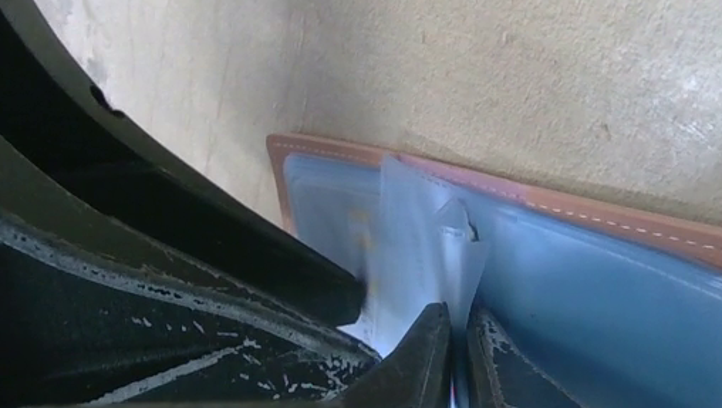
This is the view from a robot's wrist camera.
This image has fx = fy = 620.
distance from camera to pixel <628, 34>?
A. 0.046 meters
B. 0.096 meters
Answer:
B.
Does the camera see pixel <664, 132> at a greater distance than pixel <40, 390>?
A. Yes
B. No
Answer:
B.
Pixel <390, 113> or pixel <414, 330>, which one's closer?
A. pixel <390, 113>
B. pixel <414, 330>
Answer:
B.
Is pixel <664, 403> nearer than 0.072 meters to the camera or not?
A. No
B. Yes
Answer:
A.
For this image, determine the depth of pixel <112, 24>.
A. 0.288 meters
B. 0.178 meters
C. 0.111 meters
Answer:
A.
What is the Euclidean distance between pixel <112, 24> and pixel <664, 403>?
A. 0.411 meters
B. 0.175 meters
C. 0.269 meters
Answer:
C.
